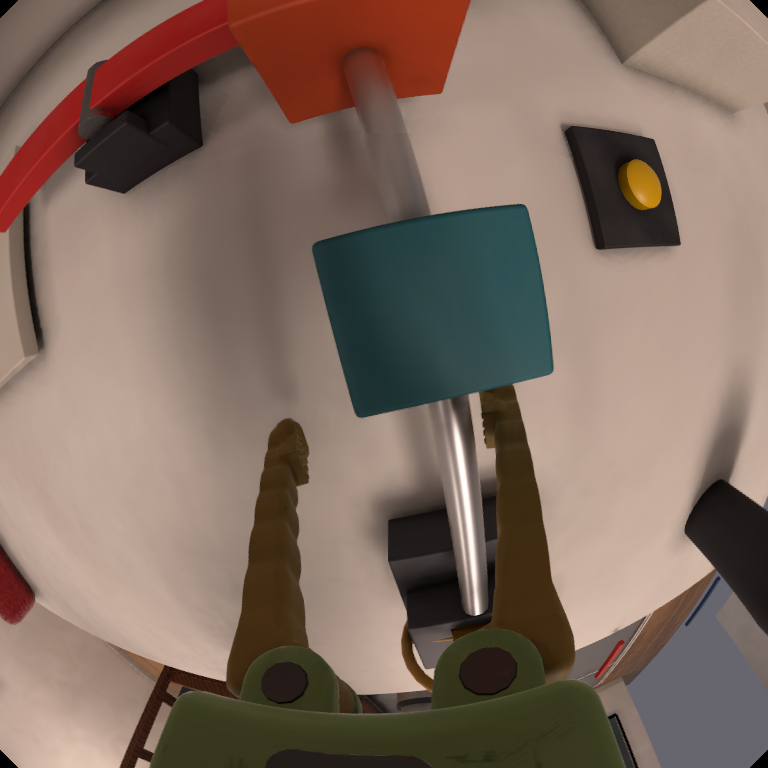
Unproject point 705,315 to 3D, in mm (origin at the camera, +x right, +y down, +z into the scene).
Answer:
(292, -62, 180)

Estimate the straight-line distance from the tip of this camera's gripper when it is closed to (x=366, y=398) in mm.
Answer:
88

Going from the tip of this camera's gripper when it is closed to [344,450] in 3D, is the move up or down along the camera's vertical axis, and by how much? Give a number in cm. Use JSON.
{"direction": "down", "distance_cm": 2.7}

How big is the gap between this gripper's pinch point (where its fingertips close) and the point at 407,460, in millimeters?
56

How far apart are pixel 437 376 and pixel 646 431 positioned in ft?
0.827

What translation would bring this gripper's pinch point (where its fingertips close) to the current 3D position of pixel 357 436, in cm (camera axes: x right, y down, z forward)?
(-2.2, 1.7, 3.8)

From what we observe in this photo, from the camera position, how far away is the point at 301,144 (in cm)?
15.7

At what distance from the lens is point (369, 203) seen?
169 millimetres

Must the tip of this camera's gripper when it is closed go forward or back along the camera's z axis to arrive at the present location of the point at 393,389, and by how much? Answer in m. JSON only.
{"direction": "back", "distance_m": 0.087}

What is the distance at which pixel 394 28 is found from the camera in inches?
2.46

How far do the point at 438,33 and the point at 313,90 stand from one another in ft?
0.193

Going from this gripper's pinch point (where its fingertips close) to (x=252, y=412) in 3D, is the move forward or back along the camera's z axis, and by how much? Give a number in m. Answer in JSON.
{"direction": "forward", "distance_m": 0.034}

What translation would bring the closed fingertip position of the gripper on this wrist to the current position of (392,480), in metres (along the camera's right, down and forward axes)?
(0.002, 0.050, 0.047)

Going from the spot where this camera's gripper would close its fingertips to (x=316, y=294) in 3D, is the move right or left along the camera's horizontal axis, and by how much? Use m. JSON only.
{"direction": "left", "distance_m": 0.045}

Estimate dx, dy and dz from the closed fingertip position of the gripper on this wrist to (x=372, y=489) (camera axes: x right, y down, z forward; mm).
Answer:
(-12, 58, 50)

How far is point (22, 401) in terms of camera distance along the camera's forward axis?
20.9cm

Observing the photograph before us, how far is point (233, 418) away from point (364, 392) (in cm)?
16.0

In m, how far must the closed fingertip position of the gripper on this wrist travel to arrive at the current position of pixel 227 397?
0.117

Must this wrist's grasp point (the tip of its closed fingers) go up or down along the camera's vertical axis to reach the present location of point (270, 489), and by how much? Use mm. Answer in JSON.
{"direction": "down", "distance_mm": 22}

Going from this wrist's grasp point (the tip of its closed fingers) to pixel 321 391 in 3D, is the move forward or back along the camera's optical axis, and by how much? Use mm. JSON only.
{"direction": "forward", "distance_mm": 29}
